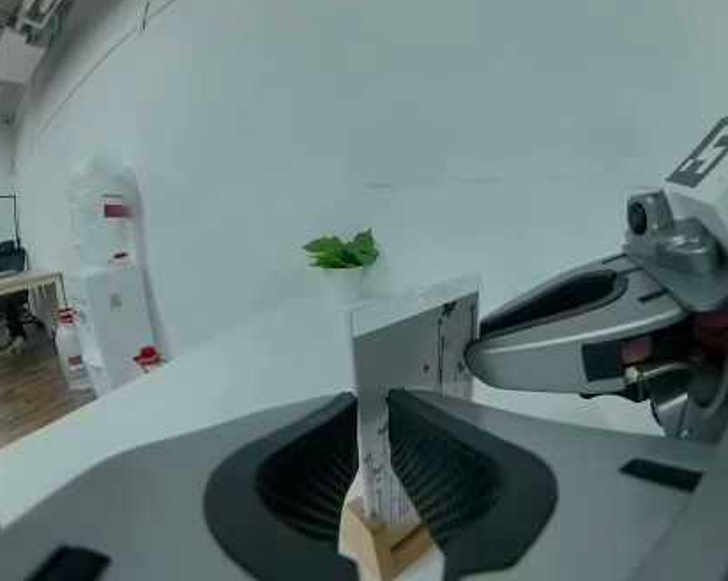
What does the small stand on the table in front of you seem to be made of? It seems to be made of light-coloured wood.
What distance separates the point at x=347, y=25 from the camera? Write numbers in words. Five hundred fifty-one millimetres
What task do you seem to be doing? I seem to be handling a thin rectangular panel at a small stand on a white table.
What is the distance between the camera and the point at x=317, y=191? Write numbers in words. Six hundred ninety-eight millimetres
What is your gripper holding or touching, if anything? Its jaws are at the edge of a thin, upright rectangular panel, and seem to be gripping or about to grip it.
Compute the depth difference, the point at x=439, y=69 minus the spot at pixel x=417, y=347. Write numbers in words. Four hundred eleven millimetres
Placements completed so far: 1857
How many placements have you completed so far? 1857 placements
